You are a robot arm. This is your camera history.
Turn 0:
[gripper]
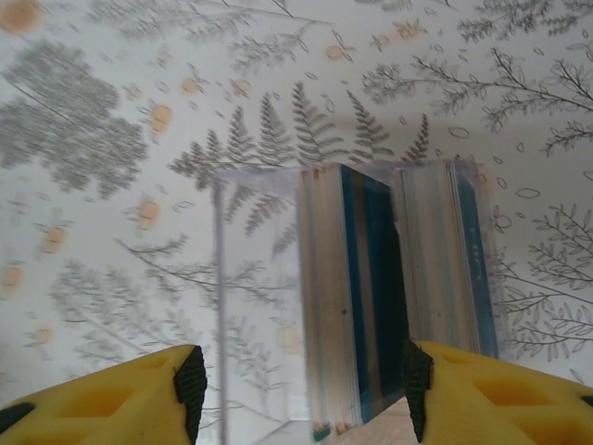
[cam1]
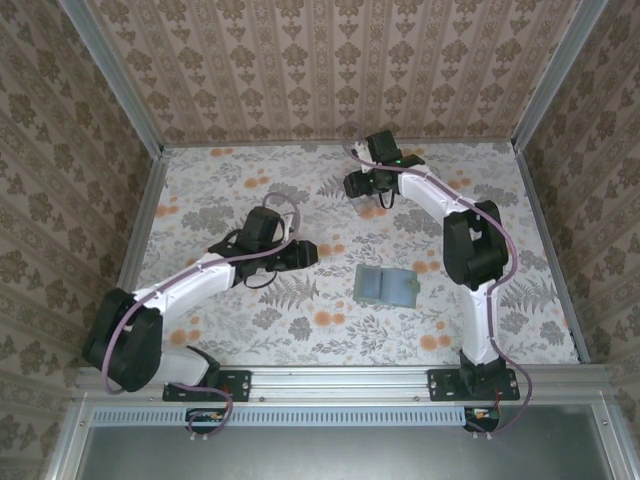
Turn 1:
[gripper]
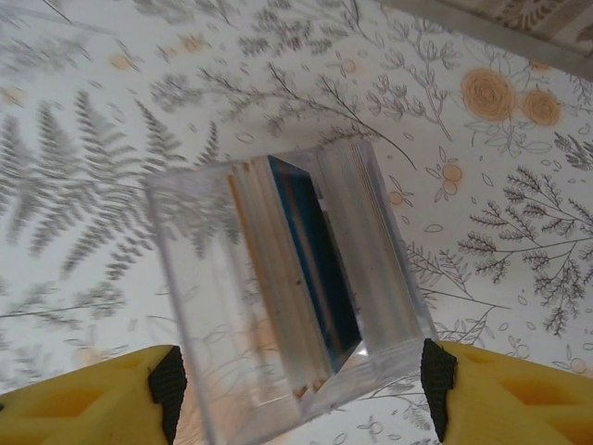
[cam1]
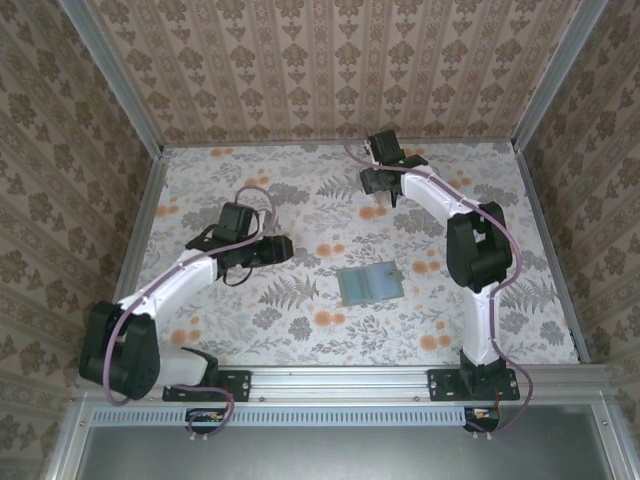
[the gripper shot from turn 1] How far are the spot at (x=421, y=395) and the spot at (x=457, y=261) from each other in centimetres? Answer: Straight line: 8 cm.
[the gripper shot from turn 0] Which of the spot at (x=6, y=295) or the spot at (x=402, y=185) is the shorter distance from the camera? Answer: It looks like the spot at (x=402, y=185) is nearer.
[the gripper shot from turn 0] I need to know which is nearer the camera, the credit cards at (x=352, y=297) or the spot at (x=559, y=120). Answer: The credit cards at (x=352, y=297).
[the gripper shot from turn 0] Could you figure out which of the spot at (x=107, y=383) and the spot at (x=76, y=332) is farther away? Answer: The more distant is the spot at (x=76, y=332).
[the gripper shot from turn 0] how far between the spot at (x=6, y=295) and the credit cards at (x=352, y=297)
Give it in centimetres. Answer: I'd say 22 cm.
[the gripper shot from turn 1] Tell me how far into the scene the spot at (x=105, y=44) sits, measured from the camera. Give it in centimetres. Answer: Roughly 21 cm from the viewpoint.
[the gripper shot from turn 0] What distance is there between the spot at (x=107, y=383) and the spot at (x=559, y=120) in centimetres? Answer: It comes to 22 cm.
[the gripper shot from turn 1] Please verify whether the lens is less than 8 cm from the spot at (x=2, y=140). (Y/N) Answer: N
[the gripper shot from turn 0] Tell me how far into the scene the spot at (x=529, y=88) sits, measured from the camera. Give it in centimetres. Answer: The spot at (x=529, y=88) sits about 19 cm away.
